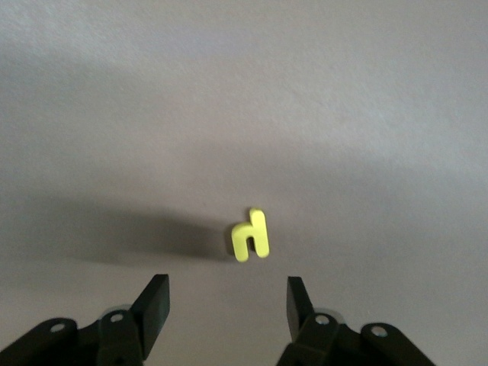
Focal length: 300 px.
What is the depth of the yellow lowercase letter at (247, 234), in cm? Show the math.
Physical size ≈ 2.4 cm
Opposite edges: (231, 237), (267, 232)
Apparent size = √((267 - 231)² + (237 - 232)²) = 36 px
Depth = focal length · physical size / apparent size = 300 · 2.4 / 36 = 20.0 cm
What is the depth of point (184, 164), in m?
0.183
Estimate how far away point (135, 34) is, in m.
0.159
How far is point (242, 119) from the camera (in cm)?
18.0
